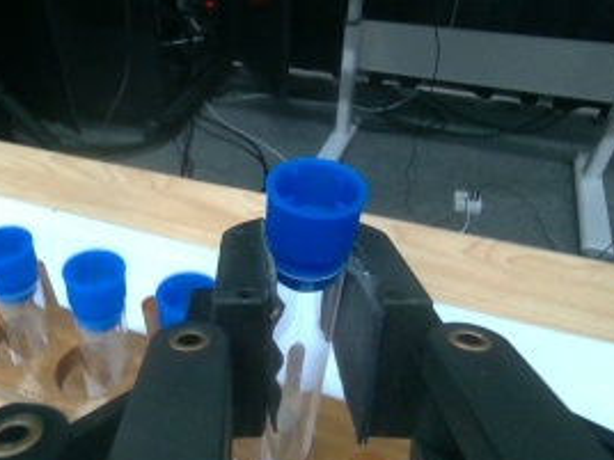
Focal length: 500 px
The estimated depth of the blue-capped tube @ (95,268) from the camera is fourteen centimetres.
